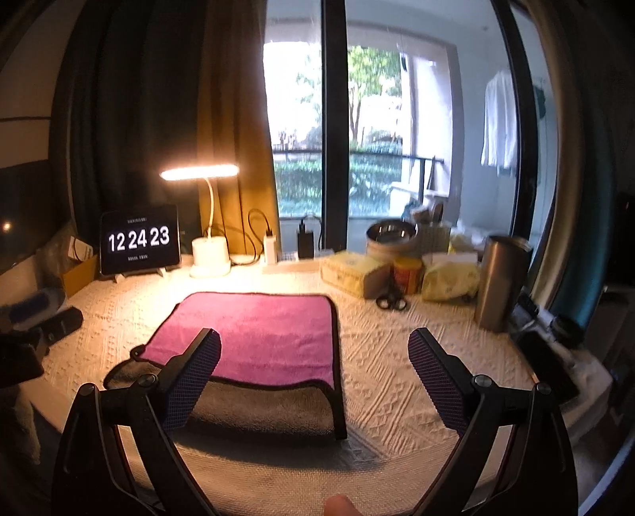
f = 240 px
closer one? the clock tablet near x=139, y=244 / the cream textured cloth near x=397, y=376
cream textured cloth

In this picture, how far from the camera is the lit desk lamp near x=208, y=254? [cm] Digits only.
57.0

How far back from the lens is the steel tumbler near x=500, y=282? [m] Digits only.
0.295

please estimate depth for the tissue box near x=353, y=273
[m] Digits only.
0.459

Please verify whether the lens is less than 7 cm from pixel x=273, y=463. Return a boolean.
false

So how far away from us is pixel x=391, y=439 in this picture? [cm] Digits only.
18.9

